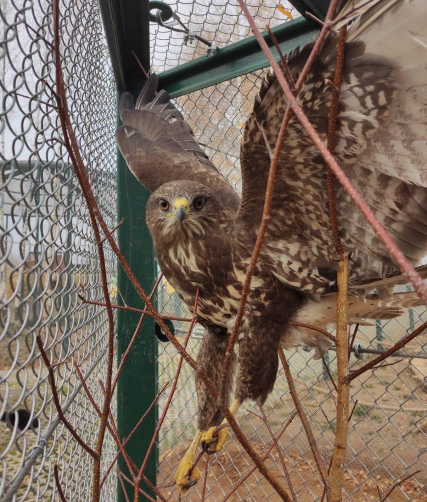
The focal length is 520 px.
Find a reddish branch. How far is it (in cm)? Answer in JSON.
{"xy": [130, 274], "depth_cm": 46.1}
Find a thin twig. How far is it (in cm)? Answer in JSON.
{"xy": [98, 238], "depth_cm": 45.1}
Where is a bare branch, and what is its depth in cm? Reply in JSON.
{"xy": [303, 418], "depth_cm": 56.8}
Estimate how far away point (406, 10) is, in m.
0.53
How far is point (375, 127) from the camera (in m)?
0.64
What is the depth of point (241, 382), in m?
0.81
